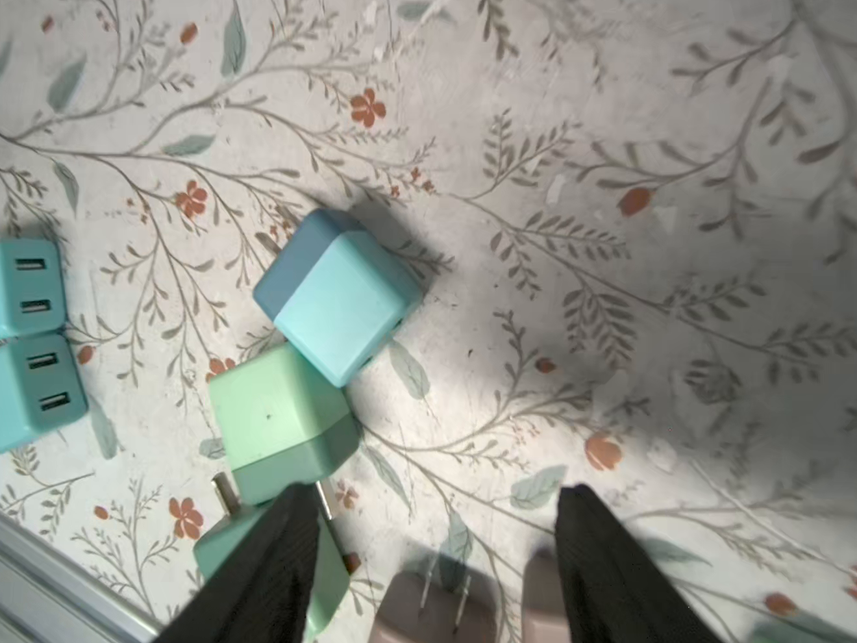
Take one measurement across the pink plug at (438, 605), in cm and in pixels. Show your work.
Real size ≈ 4.0 cm
Edge pixels: (380, 605), (485, 605)
Apparent size = 485 − 380 = 105 px
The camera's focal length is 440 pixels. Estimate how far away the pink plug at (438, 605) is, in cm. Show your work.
Depth = focal length × real size / apparent size = 440 × 4.0 / 105 = 16.8 cm
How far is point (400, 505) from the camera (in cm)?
17.1
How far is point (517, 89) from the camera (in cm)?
15.6
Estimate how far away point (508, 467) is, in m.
0.160
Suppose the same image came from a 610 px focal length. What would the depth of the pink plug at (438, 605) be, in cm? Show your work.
Depth = focal length × real size / apparent size = 610 × 4.0 / 105 = 23.2 cm
